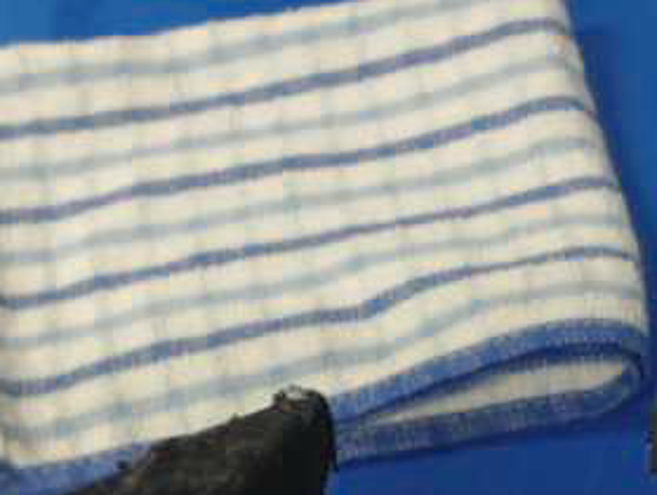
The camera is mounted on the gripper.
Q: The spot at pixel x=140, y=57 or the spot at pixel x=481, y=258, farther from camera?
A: the spot at pixel x=140, y=57
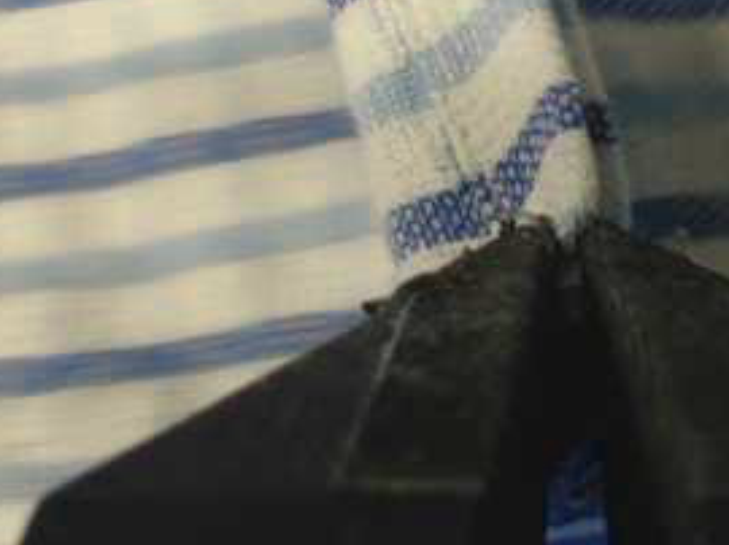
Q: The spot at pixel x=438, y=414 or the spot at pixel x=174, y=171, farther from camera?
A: the spot at pixel x=174, y=171
